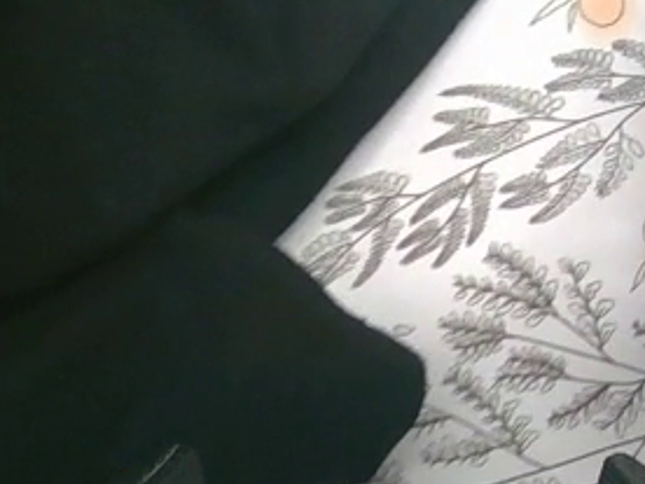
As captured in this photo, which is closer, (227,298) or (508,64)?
(227,298)

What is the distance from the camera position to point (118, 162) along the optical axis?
0.162m

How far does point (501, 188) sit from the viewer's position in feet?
0.689

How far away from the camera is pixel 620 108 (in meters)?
0.216

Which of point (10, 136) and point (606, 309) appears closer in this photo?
point (10, 136)

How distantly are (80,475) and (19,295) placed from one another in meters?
0.037

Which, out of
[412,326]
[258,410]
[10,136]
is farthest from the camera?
[412,326]

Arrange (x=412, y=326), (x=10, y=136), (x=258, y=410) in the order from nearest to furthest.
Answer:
(x=10, y=136) < (x=258, y=410) < (x=412, y=326)

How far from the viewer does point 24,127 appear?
0.156m

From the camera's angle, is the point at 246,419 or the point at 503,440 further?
the point at 503,440

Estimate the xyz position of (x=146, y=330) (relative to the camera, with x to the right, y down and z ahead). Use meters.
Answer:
(-0.032, 0.016, 0.168)

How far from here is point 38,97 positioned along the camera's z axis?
15.8 centimetres

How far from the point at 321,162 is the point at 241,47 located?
0.029m

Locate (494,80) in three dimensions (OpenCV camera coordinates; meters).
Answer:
(0.039, -0.036, 0.212)

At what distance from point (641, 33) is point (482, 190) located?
5.5cm

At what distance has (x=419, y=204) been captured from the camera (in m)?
0.207

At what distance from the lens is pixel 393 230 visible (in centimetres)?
20.5

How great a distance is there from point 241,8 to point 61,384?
0.075 m

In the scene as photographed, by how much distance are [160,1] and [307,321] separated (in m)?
0.063

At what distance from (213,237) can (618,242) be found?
0.099m

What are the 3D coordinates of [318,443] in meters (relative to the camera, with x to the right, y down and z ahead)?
(-0.001, 0.040, 0.178)

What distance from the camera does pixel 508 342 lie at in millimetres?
207

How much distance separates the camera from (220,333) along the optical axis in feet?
0.562
